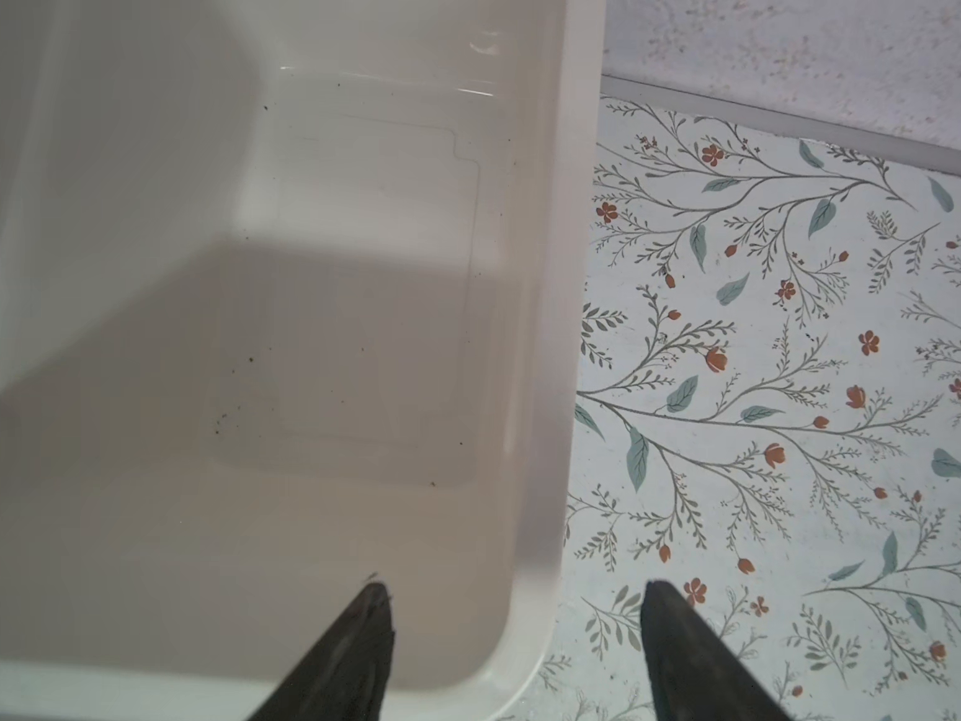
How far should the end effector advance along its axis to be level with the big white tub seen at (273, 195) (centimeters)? 25.9 cm
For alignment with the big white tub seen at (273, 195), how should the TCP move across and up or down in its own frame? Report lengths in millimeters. left by 172 mm and up by 58 mm
